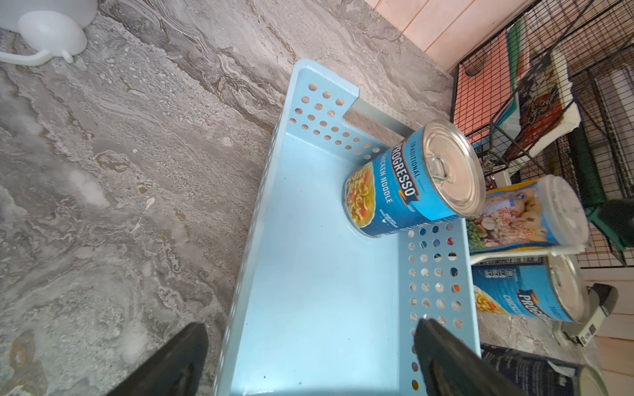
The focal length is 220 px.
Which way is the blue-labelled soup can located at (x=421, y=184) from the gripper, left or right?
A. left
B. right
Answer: B. right
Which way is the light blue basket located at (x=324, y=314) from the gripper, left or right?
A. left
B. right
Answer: B. right
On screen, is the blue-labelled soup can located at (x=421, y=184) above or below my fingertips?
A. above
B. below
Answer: A. above
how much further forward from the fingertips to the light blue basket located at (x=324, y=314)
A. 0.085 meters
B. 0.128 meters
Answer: A. 0.085 meters
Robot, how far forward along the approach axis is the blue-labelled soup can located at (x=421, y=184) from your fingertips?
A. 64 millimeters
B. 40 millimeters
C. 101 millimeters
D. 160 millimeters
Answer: C. 101 millimeters
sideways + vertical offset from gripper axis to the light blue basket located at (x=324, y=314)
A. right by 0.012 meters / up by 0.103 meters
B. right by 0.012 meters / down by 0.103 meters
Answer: B. right by 0.012 meters / down by 0.103 meters
